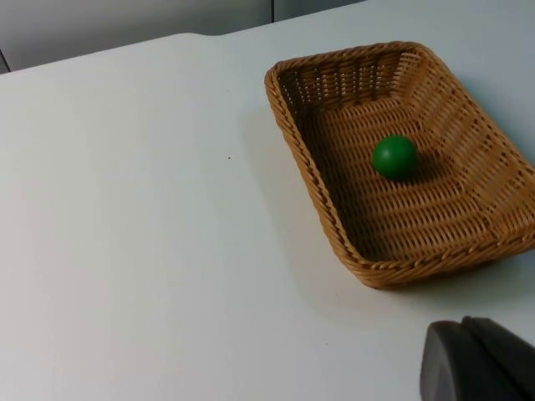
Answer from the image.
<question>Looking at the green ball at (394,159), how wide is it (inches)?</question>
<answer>Approx. 1.7 inches.</answer>
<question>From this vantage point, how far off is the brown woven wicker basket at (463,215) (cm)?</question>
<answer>Approx. 49.5 centimeters.</answer>
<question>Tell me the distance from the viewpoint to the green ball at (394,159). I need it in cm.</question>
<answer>Approx. 50.2 centimeters.</answer>
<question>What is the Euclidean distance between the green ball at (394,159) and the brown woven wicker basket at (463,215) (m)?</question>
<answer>Approx. 0.084 meters.</answer>
